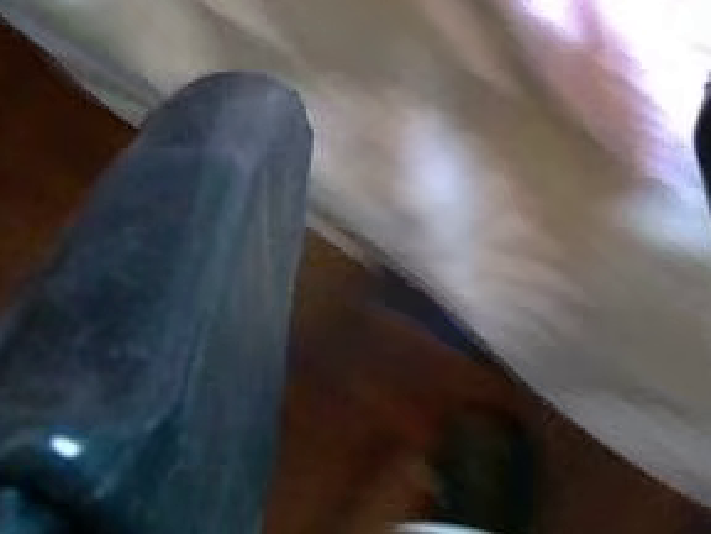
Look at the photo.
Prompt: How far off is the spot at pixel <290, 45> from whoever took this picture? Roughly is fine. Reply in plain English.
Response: The picture puts the spot at pixel <290, 45> at a depth of 28 cm.

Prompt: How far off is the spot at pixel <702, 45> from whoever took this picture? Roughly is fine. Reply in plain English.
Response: The picture puts the spot at pixel <702, 45> at a depth of 23 cm.

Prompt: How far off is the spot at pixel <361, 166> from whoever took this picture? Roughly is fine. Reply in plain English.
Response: The picture puts the spot at pixel <361, 166> at a depth of 29 cm.

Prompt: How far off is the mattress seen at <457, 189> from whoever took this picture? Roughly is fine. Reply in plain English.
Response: The picture puts the mattress seen at <457, 189> at a depth of 28 cm.

